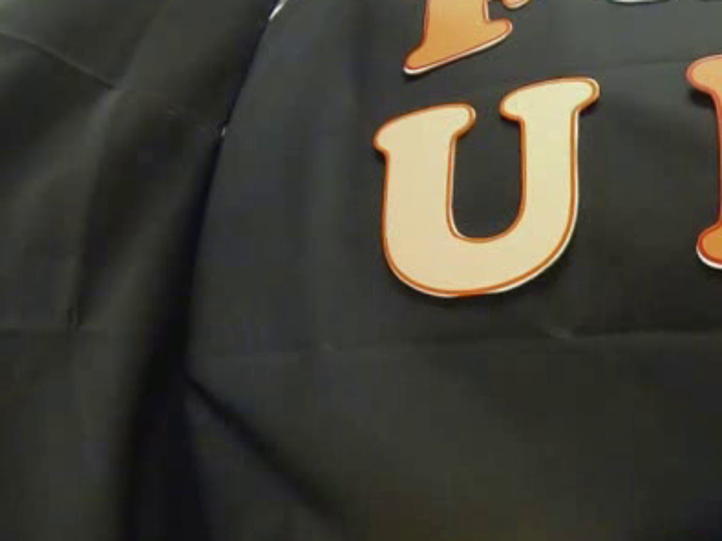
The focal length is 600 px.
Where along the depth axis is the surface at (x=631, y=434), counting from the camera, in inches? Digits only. 22.3
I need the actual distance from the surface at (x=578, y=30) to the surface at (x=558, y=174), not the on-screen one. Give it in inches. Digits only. 10.3
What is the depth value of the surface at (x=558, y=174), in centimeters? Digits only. 67.3
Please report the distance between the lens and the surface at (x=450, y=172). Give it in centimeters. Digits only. 75.5
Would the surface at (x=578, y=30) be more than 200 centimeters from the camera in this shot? no
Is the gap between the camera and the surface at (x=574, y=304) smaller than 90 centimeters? yes
